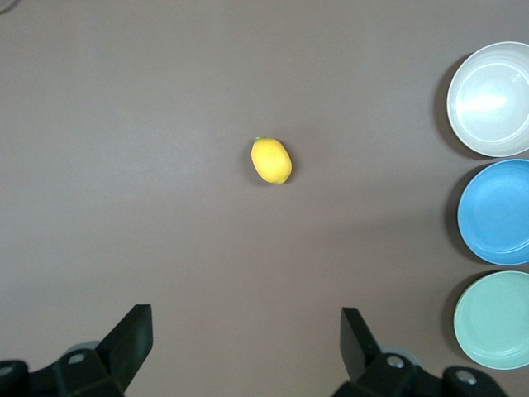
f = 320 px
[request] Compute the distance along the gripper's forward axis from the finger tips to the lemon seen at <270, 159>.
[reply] 400 millimetres
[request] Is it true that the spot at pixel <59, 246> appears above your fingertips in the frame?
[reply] Yes
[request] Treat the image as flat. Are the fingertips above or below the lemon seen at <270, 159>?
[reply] Below
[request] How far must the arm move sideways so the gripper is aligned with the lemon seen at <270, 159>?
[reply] Right 16 millimetres
